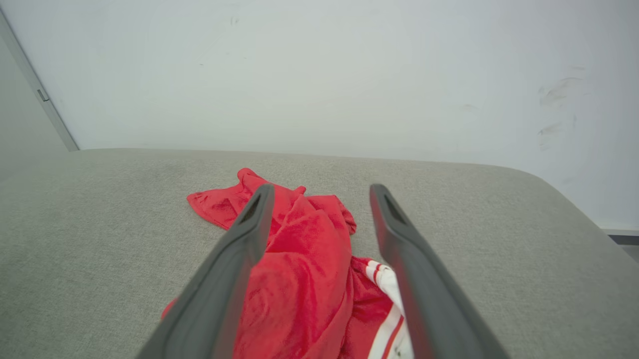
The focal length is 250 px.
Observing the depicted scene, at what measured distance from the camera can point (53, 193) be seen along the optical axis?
395 millimetres

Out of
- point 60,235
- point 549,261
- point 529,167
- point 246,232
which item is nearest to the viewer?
point 246,232

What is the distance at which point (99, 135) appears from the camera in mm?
757

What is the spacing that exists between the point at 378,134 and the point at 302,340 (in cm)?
53.1

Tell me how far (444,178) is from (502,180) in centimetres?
10.6

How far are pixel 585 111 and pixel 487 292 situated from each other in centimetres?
59.9

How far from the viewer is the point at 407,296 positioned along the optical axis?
7.0 centimetres

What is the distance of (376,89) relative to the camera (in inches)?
22.42

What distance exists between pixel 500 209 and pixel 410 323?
0.36 m

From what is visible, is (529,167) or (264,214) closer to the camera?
(264,214)

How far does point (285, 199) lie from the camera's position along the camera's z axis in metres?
0.30

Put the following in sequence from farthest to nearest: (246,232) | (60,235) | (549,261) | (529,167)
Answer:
(529,167) → (60,235) → (549,261) → (246,232)

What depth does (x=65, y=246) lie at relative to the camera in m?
0.29

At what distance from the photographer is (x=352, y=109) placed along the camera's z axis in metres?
0.60

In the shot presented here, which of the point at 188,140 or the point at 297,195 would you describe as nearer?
the point at 297,195

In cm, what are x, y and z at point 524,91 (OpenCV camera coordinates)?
(46.3, -19.3, 52.9)

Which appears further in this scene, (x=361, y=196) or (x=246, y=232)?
(x=361, y=196)

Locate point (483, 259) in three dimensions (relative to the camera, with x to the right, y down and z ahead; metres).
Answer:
(0.188, 0.093, 0.272)

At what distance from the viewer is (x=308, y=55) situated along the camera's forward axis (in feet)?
1.81

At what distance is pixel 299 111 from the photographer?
62.3cm

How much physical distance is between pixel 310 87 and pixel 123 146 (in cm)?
64.2

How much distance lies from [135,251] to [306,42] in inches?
19.81

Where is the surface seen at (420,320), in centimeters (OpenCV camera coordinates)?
(2.6, 3.7, 6.1)
